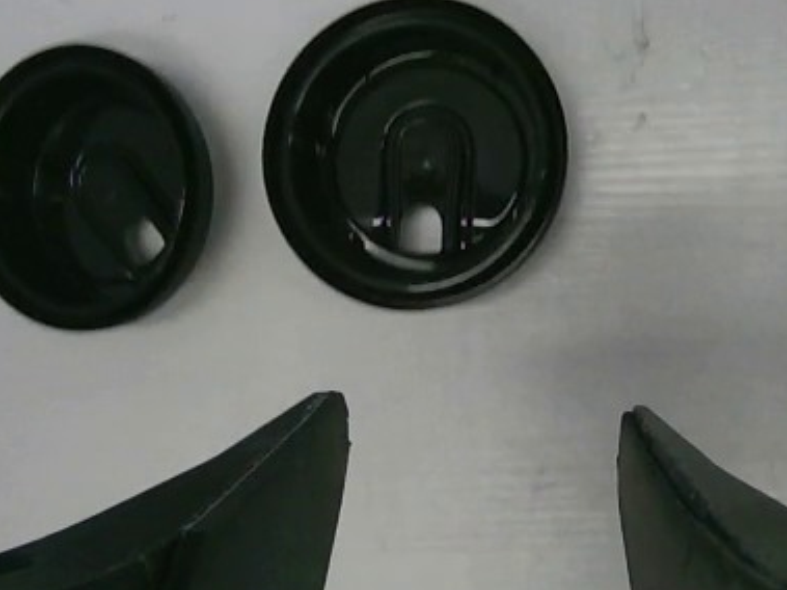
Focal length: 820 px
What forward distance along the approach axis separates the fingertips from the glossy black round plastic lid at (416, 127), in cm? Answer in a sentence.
The approach depth from the fingertips to the glossy black round plastic lid at (416, 127) is about 12.4 centimetres.
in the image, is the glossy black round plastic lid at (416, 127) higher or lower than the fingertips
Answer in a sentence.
The glossy black round plastic lid at (416, 127) is higher in the image.
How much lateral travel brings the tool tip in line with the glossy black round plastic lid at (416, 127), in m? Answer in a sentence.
Seen from the wrist camera, the glossy black round plastic lid at (416, 127) is offset from the fingertips by 0.025 metres left.
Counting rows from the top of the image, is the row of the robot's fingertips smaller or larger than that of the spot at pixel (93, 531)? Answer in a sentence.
The row number is smaller for the robot's fingertips.
